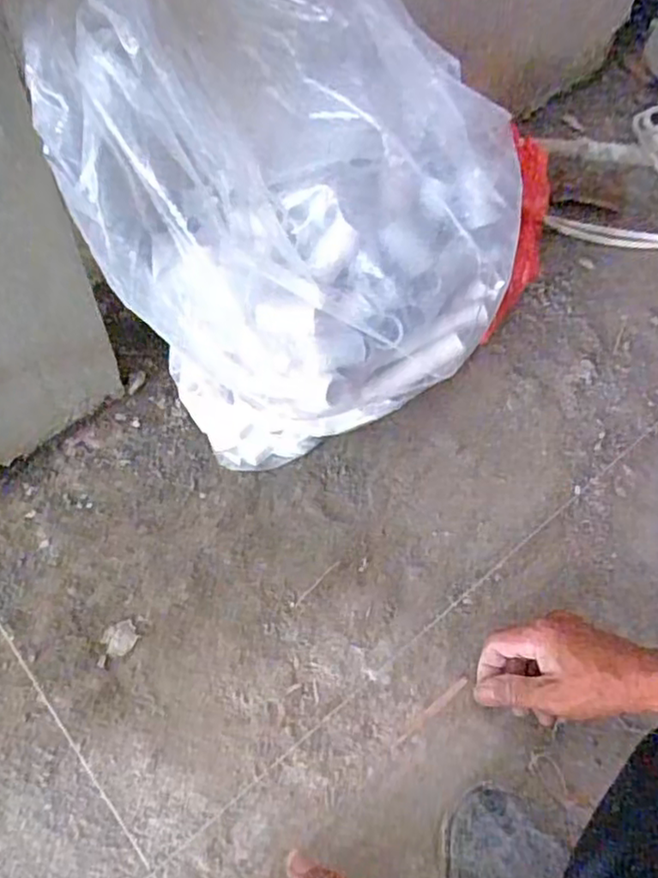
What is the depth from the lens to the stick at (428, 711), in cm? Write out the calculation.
Opposite edges: (395, 743), (469, 679)
Actual span parallel to the image plane ≈ 8.1 cm
Span in the image = √((469 - 395)² + (743 - 679)²) = 98 px
Focal length ≈ 670 px
Depth = focal length × actual span / span in the image = 670 × 8.1 / 98 = 55.4 cm
